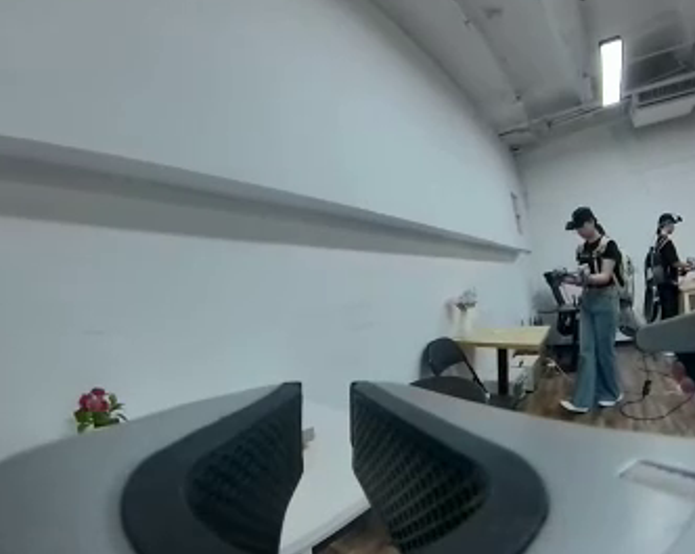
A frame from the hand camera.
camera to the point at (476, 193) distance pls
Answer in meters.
2.64
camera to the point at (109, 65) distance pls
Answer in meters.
0.59
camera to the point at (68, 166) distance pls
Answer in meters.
0.63
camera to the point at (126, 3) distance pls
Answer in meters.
0.60
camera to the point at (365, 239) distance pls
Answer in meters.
1.61
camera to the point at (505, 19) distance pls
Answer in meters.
2.14
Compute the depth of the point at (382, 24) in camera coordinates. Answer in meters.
1.78
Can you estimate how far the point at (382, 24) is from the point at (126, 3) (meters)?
1.78
